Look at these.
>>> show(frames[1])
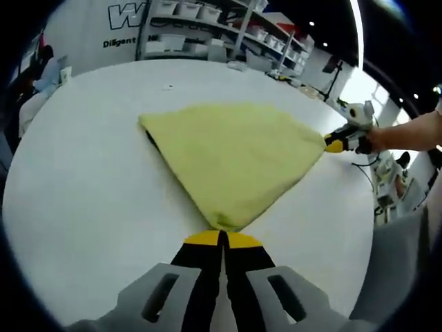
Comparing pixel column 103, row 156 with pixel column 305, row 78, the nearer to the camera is pixel column 103, row 156.
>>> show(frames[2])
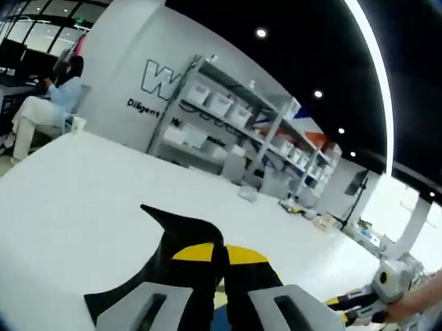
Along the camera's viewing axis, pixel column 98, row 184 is 15 inches out.
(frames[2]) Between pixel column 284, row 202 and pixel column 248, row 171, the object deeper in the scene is pixel column 248, row 171.
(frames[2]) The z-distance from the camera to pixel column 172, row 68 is 86 inches.
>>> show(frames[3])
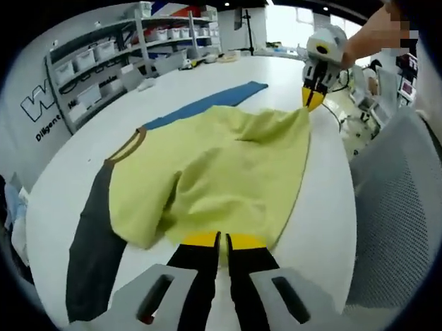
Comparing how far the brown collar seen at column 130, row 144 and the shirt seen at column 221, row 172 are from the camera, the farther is the brown collar.
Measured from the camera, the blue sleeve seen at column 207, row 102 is 16 inches away.
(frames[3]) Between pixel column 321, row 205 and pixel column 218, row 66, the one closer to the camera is pixel column 321, row 205.
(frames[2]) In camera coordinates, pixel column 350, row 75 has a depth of 80 inches.
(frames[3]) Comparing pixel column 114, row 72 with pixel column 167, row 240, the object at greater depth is pixel column 114, row 72.
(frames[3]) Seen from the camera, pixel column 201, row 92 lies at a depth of 20 inches.
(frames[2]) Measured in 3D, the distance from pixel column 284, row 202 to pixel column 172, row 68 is 92 inches.
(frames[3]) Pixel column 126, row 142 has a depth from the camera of 13 inches.
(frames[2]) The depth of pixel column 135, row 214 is 15 inches.
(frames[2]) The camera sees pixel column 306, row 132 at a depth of 162 inches.
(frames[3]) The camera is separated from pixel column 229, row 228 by 6 inches.
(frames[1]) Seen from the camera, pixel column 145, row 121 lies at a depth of 8 inches.
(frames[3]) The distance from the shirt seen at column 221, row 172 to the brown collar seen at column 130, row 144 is 10 inches.
